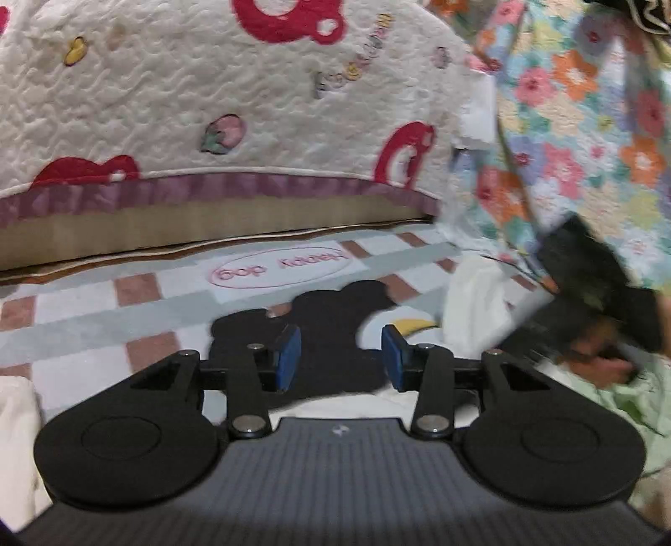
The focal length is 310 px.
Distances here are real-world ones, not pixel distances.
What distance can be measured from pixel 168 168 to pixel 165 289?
17.9 cm

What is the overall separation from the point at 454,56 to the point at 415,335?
69.2 centimetres

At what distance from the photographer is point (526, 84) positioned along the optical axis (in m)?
0.752

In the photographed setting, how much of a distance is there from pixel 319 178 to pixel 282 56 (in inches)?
9.81

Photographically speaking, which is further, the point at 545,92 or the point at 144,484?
the point at 545,92

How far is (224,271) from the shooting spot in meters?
0.471

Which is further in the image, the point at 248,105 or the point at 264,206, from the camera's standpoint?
the point at 264,206

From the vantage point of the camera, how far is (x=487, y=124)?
2.383 ft

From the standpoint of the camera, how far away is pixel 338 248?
0.630 meters

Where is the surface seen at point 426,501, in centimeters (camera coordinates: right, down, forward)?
(1.4, 4.0, 3.9)

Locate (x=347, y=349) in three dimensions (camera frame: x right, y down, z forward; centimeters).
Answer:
(1.2, 11.9, 40.0)

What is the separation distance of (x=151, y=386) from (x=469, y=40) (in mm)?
1262

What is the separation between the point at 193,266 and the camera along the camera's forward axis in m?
0.459

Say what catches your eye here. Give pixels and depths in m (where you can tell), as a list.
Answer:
- garment [344,405]
- floral quilt [579,126]: 0.670 m

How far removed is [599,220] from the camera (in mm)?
669

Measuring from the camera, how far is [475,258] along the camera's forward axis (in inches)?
30.03

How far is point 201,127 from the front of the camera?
1.353 ft

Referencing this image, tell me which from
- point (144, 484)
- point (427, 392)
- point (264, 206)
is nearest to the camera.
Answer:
point (144, 484)
